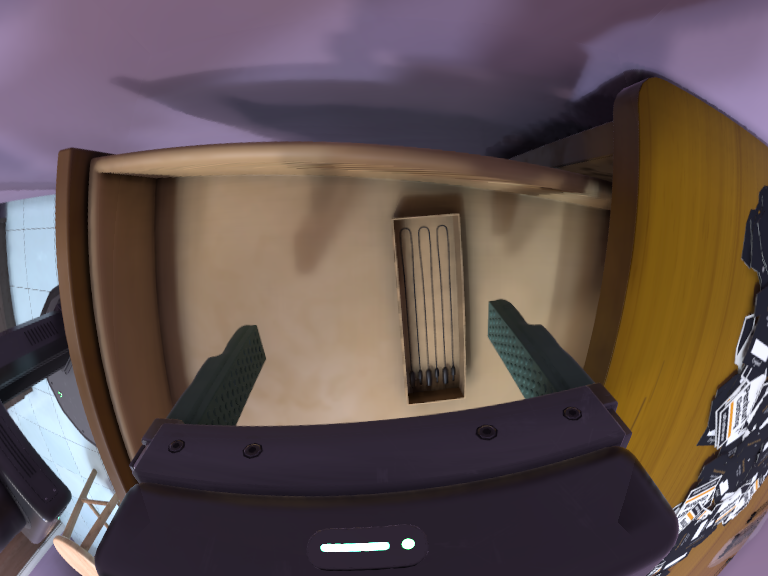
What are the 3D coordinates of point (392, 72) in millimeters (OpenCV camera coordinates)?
(4, -110, 153)

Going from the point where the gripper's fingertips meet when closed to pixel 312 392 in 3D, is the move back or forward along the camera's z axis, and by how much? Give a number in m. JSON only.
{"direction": "forward", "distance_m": 0.052}

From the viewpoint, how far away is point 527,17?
86mm

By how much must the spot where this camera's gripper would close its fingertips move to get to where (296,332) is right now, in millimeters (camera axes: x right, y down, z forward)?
(-48, 6, 43)

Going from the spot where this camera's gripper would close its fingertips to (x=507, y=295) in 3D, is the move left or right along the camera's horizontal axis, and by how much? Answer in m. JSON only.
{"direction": "right", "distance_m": 0.081}

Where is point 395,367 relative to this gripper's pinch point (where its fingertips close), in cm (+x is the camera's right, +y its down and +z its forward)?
(1.2, 2.9, 4.9)

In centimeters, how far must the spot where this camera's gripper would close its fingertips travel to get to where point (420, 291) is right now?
5.0

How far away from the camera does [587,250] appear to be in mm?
198

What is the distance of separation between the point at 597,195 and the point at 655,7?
9.4 cm

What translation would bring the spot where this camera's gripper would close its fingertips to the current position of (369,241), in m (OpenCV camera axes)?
(-0.003, -0.047, 0.032)

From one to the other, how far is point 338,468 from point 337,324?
14.6cm

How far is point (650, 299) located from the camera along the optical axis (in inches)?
4.30

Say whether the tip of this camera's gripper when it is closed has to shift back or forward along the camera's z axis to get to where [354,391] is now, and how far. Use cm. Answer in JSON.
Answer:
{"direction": "forward", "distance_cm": 5.2}

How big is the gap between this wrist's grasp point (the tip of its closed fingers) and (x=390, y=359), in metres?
0.054

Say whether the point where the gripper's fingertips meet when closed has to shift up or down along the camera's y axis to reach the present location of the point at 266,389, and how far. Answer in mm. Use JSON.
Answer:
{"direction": "down", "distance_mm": 46}

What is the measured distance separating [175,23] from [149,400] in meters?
0.217

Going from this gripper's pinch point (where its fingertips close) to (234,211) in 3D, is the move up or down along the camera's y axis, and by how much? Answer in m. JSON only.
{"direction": "up", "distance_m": 0.066}

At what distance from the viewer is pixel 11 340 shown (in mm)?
418

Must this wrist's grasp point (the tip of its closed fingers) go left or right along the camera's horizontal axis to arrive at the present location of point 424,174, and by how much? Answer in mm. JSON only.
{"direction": "right", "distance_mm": 24}

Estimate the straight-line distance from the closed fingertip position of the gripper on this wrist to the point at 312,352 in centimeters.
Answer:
6.3
